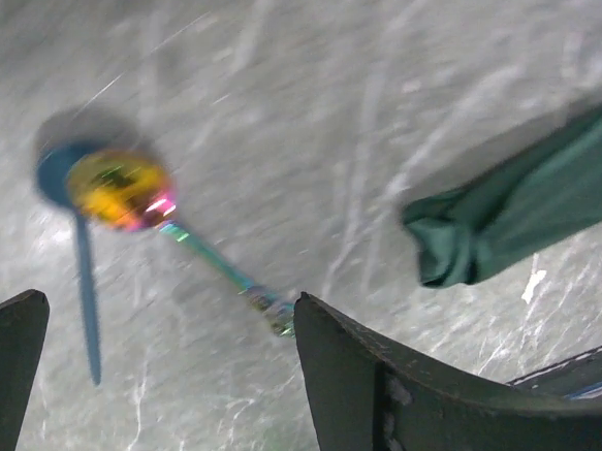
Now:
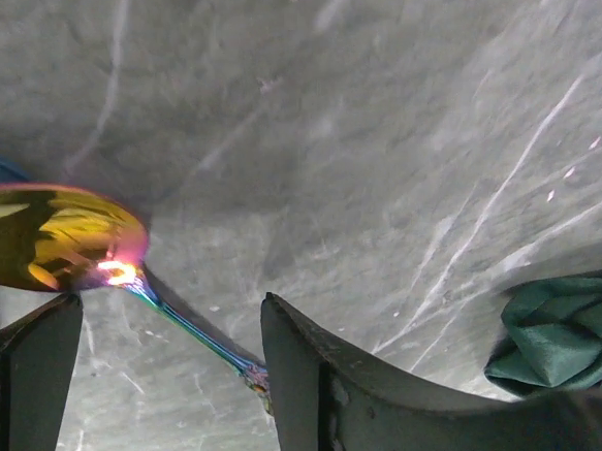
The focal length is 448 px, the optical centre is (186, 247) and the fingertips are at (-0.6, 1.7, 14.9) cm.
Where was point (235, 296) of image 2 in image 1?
[230, 230]
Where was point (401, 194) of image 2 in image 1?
[308, 149]
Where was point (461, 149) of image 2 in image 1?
[332, 118]
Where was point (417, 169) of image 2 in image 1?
[312, 133]
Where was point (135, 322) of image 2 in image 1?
[172, 256]
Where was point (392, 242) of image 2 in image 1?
[315, 180]
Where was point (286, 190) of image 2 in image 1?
[243, 155]
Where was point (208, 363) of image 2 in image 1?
[223, 288]
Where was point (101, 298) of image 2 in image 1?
[150, 240]
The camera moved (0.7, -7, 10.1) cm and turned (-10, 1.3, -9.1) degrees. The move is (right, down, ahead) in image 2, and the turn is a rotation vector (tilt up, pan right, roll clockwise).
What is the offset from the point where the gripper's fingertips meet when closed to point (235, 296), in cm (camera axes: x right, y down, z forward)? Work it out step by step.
Same point in image 1: (230, 230)
Lens distortion: small
Without the rotation = (230, 230) rotated by (10, -1.3, 9.1) degrees = (229, 157)
Disparity in y = 157 - 296 = -139 px
Pixels from centre = 157 - 247 = -90 px
Depth = (focal length × move down - pixels from centre × move ahead) / disparity = (448 × (-7) - (-90) × 10.1) / (-139) = (-3136 - (-909)) / (-139) = -2227 / (-139) = 16.0 cm
Right of the camera = (x - centre x) × depth / focal length = (235 - 186) × 16.0 / 448 = 1.8 cm
Down from the camera = (y - centre y) × depth / focal length = (296 - 247) × 16.0 / 448 = 1.8 cm
From the fingertips = (right, down, depth) - fingertips = (1.8, 1.8, 16.0) - (-0.6, 1.7, 14.9) = (2.4, 0.1, 1.1) cm
Between the fingers? maybe
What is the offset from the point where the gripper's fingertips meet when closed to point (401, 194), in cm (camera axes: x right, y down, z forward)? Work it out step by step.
Same point in image 1: (308, 149)
Lens distortion: small
Without the rotation = (308, 149) rotated by (10, -1.3, 9.1) degrees = (324, 85)
Disparity in y = 85 - 194 = -109 px
Pixels from centre = 85 - 247 = -162 px
Depth = (focal length × move down - pixels from centre × move ahead) / disparity = (448 × (-7) - (-162) × 10.1) / (-109) = (-3136 - (-1636.2)) / (-109) = -1499.8 / (-109) = 13.8 cm
Right of the camera = (x - centre x) × depth / focal length = (401 - 186) × 13.8 / 448 = 6.6 cm
Down from the camera = (y - centre y) × depth / focal length = (194 - 247) × 13.8 / 448 = -1.6 cm
From the fingertips = (right, down, depth) - fingertips = (6.6, -1.6, 13.8) - (-0.6, 1.7, 14.9) = (7.2, -3.3, -1.1) cm
Between the fingers? no
